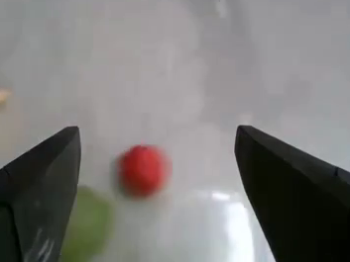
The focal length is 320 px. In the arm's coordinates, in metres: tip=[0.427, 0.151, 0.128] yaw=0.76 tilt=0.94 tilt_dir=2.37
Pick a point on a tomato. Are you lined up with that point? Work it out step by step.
Tomato: at (144, 168)
Spot straight below the gripper: (154, 217)
Error right in the image ≈ -0.006 m
Error up in the image ≈ 0.024 m
Image right, in the arm's axes = (cos(yaw), sin(yaw)) = (cos(0.76), sin(0.76)) = (0.725, 0.689)
Image up, in the arm's axes = (-sin(yaw), cos(yaw)) = (-0.689, 0.725)
Move = error right * image right + error up * image up = -0.006 * (0.725, 0.689) + 0.024 * (-0.689, 0.725) = (-0.021, 0.013) m
Target = tip + move = (0.427, 0.151) + (-0.021, 0.013) = (0.406, 0.164) m
Length of the move = sqrt((-0.021)^2 + 0.013^2) = 0.025 m
Lined up (within 0.02 m)? 0.025 >= 0.02, so no
